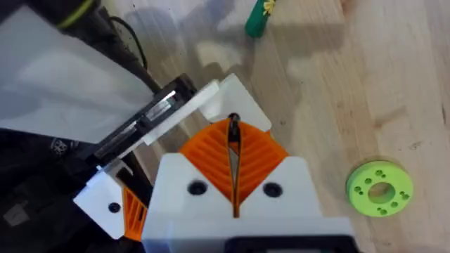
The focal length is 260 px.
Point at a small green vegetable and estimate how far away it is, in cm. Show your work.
Location: (256, 20)
Opposite edges: (250, 13), (267, 20)
Apparent size = √((267 − 250)² + (20 − 13)²) = 18 px
Real size ≈ 2.3 cm
Distance = focal length × real size ÷ apparent size = 260 × 2.3 ÷ 18 = 33.2 cm
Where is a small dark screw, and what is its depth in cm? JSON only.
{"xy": [233, 126], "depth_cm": 16.3}
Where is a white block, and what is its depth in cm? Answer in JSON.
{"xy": [219, 98], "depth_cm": 20.6}
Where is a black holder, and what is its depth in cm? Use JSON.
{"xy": [144, 120], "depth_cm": 19.1}
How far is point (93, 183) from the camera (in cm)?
21.7
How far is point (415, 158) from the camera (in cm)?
38.1
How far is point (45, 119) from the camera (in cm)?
14.3
